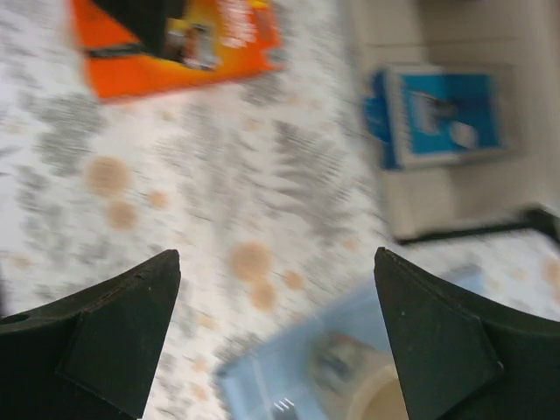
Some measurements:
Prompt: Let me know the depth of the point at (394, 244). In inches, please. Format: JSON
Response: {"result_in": 16.9}

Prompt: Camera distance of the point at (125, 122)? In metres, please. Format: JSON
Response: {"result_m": 0.354}

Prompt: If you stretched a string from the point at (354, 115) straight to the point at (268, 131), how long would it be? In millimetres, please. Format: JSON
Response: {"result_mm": 114}

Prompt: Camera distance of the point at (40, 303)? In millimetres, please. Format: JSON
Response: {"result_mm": 326}

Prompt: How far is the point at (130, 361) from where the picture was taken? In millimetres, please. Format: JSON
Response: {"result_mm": 100}

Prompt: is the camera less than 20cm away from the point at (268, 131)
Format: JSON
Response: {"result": false}

